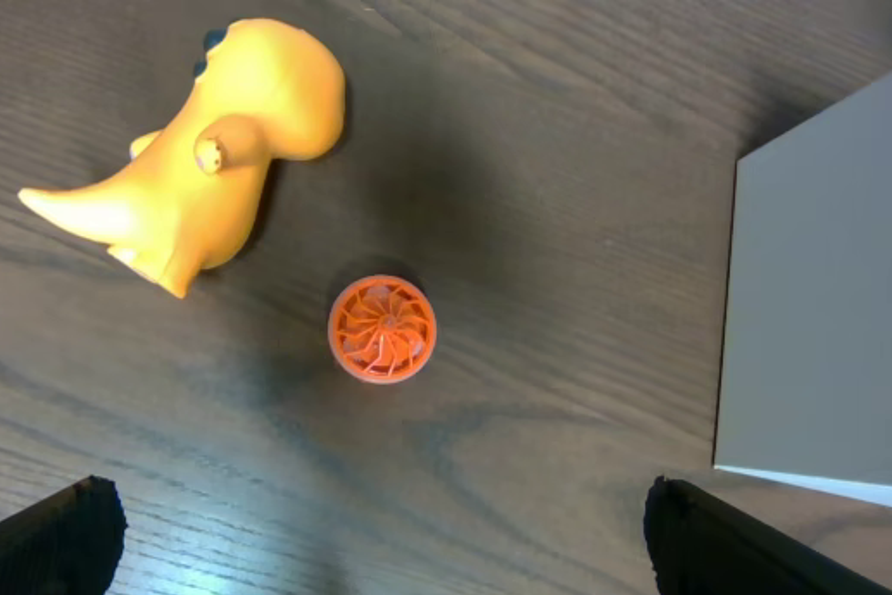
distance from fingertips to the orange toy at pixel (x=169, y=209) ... 171 mm
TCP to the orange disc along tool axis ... 163 mm
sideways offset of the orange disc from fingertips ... Right by 2 mm
